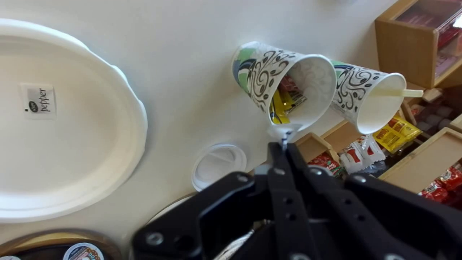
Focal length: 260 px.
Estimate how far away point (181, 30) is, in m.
0.295
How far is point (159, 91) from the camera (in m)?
0.320
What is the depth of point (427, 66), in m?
0.405
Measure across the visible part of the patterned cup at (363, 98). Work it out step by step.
True span: about 8.1 cm
Endpoints: (357, 130), (369, 69)
Span in the image = sqrt((369 - 357)^2 + (130 - 69)^2) = 62 px
